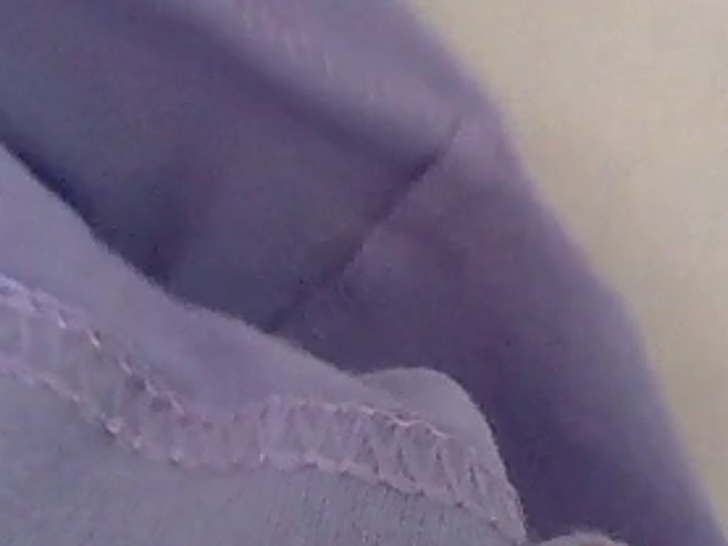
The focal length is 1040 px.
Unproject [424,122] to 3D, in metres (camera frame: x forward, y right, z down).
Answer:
(0.152, 0.009, -0.022)

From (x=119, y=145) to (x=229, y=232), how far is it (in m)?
0.02

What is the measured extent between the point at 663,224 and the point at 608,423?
3.4 cm

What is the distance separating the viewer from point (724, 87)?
161 mm

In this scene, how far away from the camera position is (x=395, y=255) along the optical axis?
157 millimetres

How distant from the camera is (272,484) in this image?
81mm

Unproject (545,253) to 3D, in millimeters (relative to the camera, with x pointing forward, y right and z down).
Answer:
(156, 28, -3)

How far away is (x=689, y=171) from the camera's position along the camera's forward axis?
16.2cm

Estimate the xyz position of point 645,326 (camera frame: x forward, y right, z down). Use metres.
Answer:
(0.165, 0.046, 0.009)

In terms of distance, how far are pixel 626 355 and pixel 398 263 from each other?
0.128ft

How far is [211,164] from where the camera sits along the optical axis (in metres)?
0.15

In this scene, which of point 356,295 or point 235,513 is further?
point 356,295

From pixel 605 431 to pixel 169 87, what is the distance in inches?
3.26

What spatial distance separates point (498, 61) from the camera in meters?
0.16

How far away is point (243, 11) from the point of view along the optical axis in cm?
14.8

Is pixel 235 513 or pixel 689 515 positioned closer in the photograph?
pixel 235 513

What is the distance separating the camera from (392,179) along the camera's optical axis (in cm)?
15.5

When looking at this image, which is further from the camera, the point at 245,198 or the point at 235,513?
the point at 245,198

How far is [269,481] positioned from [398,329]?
0.08 metres

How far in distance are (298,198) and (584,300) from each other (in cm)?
4.6

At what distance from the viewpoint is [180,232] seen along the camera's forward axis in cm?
15.6
